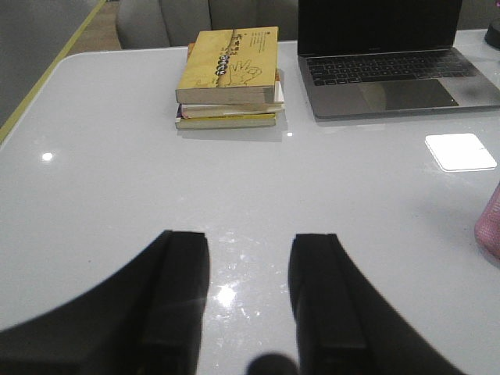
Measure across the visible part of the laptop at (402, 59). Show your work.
Actual size ≈ 30.3 cm
Opposite edges: (298, 59), (466, 59)
Apparent size = 466 - 298 = 168 px
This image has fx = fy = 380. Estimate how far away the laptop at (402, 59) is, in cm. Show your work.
Depth = focal length · actual size / apparent size = 380 · 30.3 / 168 = 68.5 cm
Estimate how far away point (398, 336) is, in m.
0.073
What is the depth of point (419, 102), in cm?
60.3
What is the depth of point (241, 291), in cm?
38.1
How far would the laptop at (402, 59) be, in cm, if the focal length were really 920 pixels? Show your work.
Depth = focal length · actual size / apparent size = 920 · 30.3 / 168 = 165.9 cm
